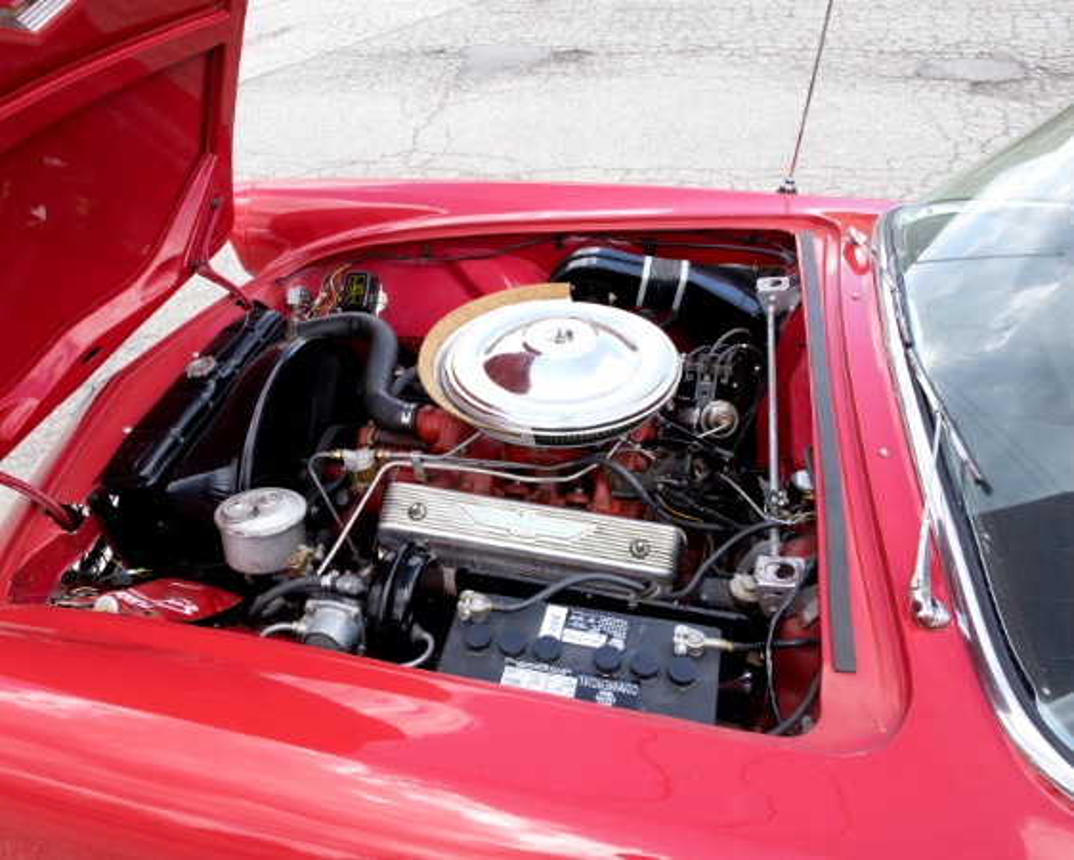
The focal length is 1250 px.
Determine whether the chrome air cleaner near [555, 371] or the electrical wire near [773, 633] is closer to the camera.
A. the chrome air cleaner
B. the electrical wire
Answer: B
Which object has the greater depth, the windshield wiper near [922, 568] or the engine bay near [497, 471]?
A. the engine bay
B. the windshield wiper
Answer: A
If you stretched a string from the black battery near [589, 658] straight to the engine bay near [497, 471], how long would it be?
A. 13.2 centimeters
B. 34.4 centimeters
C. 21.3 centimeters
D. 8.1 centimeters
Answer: B
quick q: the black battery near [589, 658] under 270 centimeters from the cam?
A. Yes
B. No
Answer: A
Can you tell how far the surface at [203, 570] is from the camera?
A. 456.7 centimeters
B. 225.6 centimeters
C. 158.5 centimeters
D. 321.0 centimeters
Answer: C
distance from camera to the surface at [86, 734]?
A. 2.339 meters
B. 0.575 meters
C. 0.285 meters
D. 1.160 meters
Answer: D
